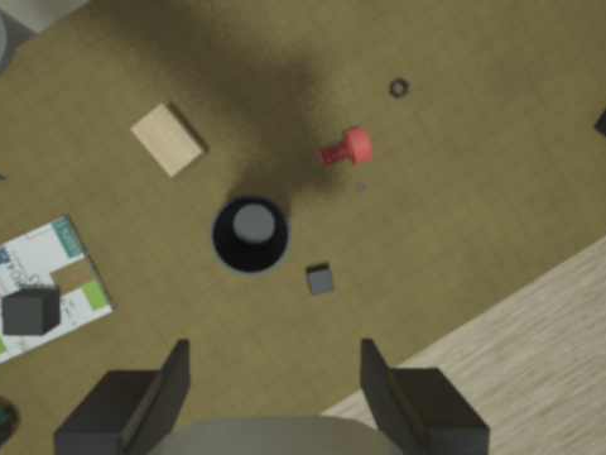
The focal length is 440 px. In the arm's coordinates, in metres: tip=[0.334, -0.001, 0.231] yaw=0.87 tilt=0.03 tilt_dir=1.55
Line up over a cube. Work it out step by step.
Cube: at (30, 311)
Going straight down, the gripper lands at: (270, 246)
Error right in the image ≈ -0.243 m
Error up in the image ≈ -0.065 m
Image right, in the arm's axes = (cos(yaw), sin(yaw)) = (cos(0.87), sin(0.87)) = (0.645, 0.764)
Image up, in the arm's axes = (-sin(yaw), cos(yaw)) = (-0.764, 0.645)
Move = error right × image right + error up × image up = -0.243 × (0.645, 0.764) + (-0.065) × (-0.764, 0.645) = (-0.107, -0.228) m
New position = tip + move = (0.334, -0.001) + (-0.107, -0.228) = (0.227, -0.229) m
Distance to move = √((-0.107)² + (-0.228)²) = 0.252 m
Lined up before the move (within 0.02 m)? 0.252 ≥ 0.02, so no
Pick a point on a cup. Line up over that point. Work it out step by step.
Cup: at (250, 235)
Going straight down, the gripper lands at: (270, 246)
Error right in the image ≈ -0.022 m
Error up in the image ≈ 0.006 m
Image right, in the arm's axes = (cos(yaw), sin(yaw)) = (cos(0.87), sin(0.87)) = (0.645, 0.764)
Image up, in the arm's axes = (-sin(yaw), cos(yaw)) = (-0.764, 0.645)
Move = error right × image right + error up × image up = -0.022 × (0.645, 0.764) + 0.006 × (-0.764, 0.645) = (-0.019, -0.013) m
New position = tip + move = (0.334, -0.001) + (-0.019, -0.013) = (0.315, -0.014) m
Distance to move = √((-0.019)² + (-0.013)²) = 0.023 m
Lined up before the move (within 0.02 m)? 0.023 ≥ 0.02, so no
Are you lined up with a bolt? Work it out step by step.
Bolt: at (349, 148)
Going straight down, the gripper lands at: (270, 246)
Error right in the image ≈ 0.086 m
Error up in the image ≈ 0.105 m
Image right, in the arm's axes = (cos(yaw), sin(yaw)) = (cos(0.87), sin(0.87)) = (0.645, 0.764)
Image up, in the arm's axes = (-sin(yaw), cos(yaw)) = (-0.764, 0.645)
Move = error right × image right + error up × image up = 0.086 × (0.645, 0.764) + 0.105 × (-0.764, 0.645) = (-0.025, 0.133) m
New position = tip + move = (0.334, -0.001) + (-0.025, 0.133) = (0.309, 0.132) m
Distance to move = √((-0.025)² + 0.133²) = 0.135 m
Lined up (within 0.02 m)? 0.135 ≥ 0.02, so no
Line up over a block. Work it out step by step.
Block: at (320, 279)
Going straight down, the gripper lands at: (270, 246)
Error right in the image ≈ 0.056 m
Error up in the image ≈ -0.040 m
Image right, in the arm's axes = (cos(yaw), sin(yaw)) = (cos(0.87), sin(0.87)) = (0.645, 0.764)
Image up, in the arm's axes = (-sin(yaw), cos(yaw)) = (-0.764, 0.645)
Move = error right × image right + error up × image up = 0.056 × (0.645, 0.764) + (-0.040) × (-0.764, 0.645) = (0.067, 0.017) m
New position = tip + move = (0.334, -0.001) + (0.067, 0.017) = (0.401, 0.016) m
Distance to move = √(0.067² + 0.017²) = 0.069 m
Lined up before the move (within 0.02 m)? 0.069 ≥ 0.02, so no
